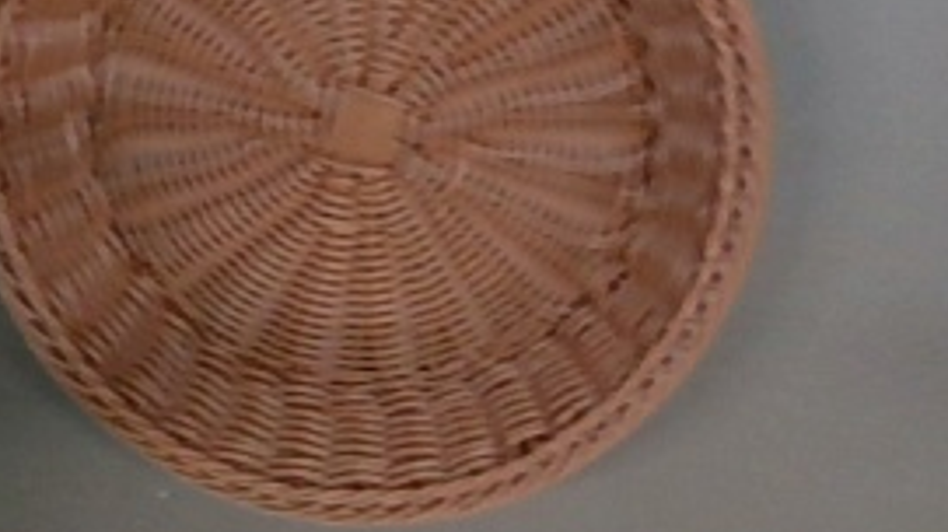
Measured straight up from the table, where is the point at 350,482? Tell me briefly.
Its height is 4.6 centimetres.

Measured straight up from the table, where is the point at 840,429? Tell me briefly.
Its height is 0.0 centimetres.

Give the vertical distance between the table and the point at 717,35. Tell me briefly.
Its height is 5.6 centimetres.

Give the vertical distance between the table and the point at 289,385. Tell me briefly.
It's 1.9 centimetres up.

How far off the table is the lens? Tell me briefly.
It's 53.3 centimetres up.

